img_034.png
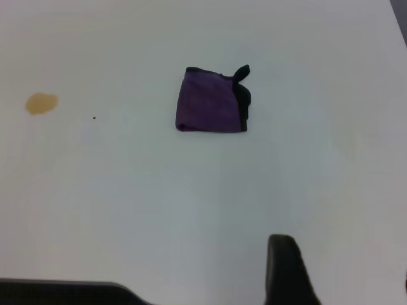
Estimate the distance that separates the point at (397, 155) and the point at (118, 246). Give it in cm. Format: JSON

{"value_cm": 41.8}

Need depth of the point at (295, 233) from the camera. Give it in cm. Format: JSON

{"value_cm": 50.4}

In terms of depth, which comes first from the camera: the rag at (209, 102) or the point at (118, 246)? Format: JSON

{"value": "point at (118, 246)"}

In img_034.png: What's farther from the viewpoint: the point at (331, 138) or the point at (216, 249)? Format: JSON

{"value": "point at (331, 138)"}

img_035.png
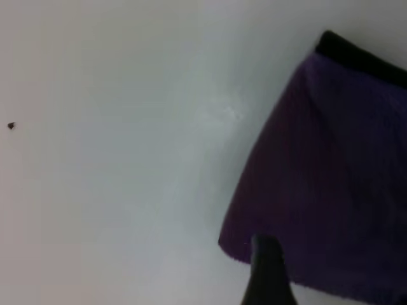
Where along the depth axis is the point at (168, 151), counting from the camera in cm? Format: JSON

{"value_cm": 22.3}

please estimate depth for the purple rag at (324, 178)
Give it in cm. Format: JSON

{"value_cm": 20.0}

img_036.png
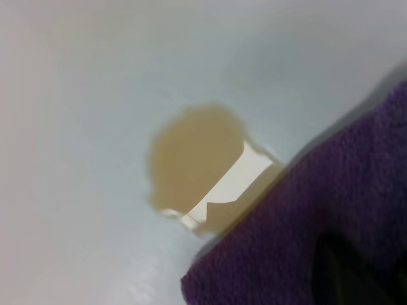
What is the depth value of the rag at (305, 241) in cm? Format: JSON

{"value_cm": 12.8}

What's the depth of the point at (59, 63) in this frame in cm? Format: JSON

{"value_cm": 15.5}

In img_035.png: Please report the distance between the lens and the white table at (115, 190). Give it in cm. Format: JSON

{"value_cm": 22.8}

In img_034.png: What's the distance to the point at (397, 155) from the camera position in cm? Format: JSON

{"value_cm": 57.3}

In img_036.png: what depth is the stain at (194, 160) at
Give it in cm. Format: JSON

{"value_cm": 15.3}

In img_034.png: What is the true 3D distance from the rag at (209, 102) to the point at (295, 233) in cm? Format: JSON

{"value_cm": 23.5}

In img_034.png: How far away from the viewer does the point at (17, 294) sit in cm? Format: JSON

{"value_cm": 46.0}

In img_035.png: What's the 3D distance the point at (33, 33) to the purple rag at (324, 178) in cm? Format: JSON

{"value_cm": 17.9}

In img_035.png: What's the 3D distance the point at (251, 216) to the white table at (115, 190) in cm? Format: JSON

{"value_cm": 8.2}

